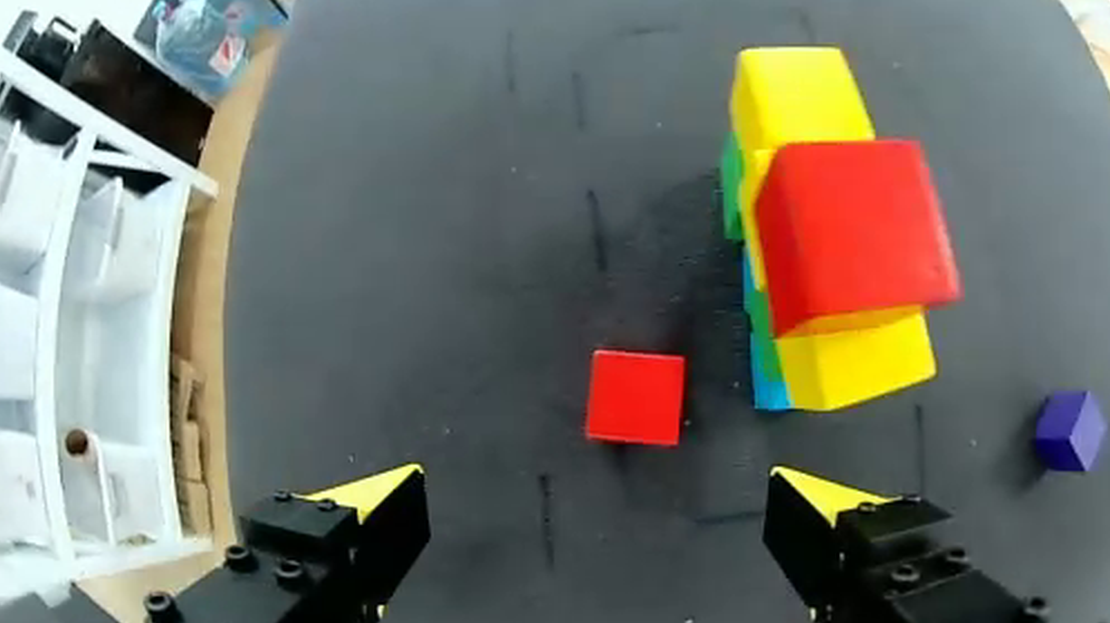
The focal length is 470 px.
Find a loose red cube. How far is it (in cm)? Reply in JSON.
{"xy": [637, 396], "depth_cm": 15.3}
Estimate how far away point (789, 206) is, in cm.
7.2
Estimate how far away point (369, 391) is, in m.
0.19
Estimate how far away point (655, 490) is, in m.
0.17
